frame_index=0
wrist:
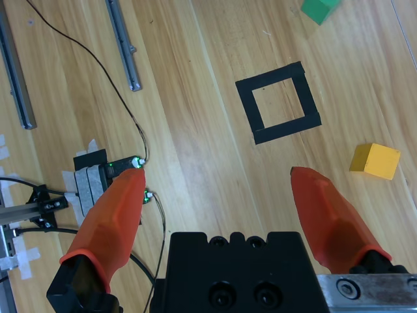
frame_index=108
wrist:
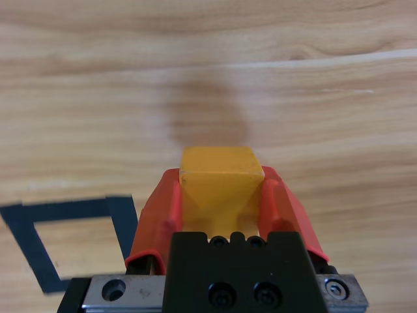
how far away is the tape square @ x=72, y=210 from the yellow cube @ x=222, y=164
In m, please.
Roughly 0.133 m.
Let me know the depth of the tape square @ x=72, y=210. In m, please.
Roughly 0.195 m.
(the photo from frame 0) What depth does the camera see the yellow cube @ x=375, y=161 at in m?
Roughly 0.333 m.
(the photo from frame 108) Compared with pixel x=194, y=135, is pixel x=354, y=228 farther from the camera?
Yes.
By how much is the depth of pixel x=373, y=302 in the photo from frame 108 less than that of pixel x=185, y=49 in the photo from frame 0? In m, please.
0.135 m.
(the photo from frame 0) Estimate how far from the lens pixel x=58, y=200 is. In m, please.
Roughly 0.401 m.
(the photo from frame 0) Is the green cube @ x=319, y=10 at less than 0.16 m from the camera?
No.
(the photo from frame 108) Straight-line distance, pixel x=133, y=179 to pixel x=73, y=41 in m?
Roughly 0.093 m.
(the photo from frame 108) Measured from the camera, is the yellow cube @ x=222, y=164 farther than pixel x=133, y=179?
No.
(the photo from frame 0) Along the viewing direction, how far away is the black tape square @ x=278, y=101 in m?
Roughly 0.386 m.
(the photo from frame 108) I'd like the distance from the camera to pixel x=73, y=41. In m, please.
Roughly 0.143 m.
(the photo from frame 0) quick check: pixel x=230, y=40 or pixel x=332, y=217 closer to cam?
Pixel x=332, y=217.
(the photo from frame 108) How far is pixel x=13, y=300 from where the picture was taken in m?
Roughly 0.238 m.
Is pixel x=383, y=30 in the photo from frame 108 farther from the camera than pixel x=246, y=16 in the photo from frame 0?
No.
